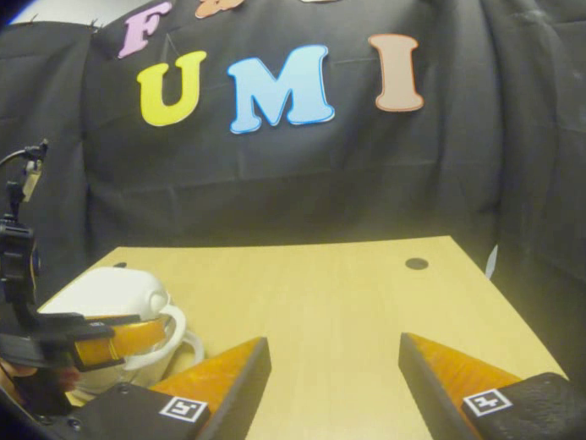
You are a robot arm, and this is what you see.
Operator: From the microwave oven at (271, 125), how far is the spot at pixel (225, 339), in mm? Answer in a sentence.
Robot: I can't see the microwave oven here.
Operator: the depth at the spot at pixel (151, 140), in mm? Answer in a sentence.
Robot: That's 903 mm.
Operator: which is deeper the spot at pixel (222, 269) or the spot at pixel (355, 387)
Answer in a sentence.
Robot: The spot at pixel (222, 269) is the more distant one.
